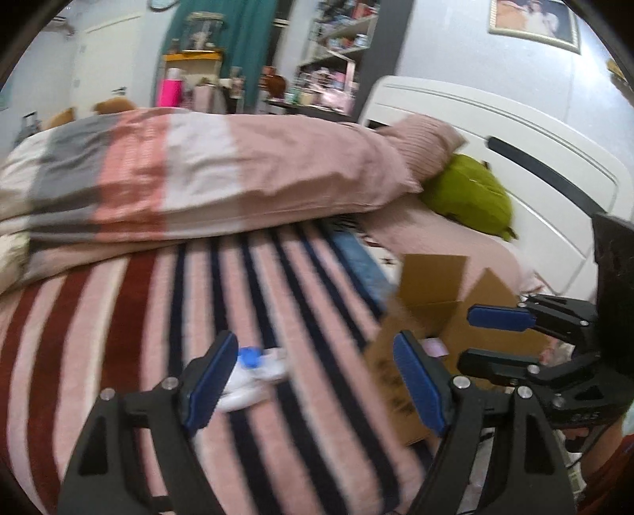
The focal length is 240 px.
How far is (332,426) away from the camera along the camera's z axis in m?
0.245

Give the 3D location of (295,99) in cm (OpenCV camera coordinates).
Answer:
(-13.7, -114.2, 135.7)

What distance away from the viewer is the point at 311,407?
0.261 meters

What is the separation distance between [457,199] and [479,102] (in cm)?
50.4

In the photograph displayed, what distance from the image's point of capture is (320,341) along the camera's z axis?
0.347 meters

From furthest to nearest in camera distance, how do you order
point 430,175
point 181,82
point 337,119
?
point 181,82
point 337,119
point 430,175

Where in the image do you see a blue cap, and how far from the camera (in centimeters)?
[249, 356], 27.4 centimeters

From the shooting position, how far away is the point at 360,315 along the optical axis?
404 mm

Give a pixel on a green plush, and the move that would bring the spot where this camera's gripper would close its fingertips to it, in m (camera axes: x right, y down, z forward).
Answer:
[468, 197], offset (0.438, -0.237, 0.448)

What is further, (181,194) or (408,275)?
(181,194)

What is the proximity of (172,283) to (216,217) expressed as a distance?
0.514ft

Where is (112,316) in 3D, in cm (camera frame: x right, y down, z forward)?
(-31.4, 7.4, 27.4)

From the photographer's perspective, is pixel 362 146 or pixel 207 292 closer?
pixel 207 292

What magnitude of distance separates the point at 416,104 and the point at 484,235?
2.580 feet

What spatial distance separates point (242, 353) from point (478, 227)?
69.2 cm

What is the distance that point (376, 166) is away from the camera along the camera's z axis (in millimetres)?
539

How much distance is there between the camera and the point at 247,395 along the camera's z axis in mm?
245

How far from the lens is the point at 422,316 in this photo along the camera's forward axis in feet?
1.016

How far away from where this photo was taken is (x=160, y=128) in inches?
16.50

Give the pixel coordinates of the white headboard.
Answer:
(534, 159)
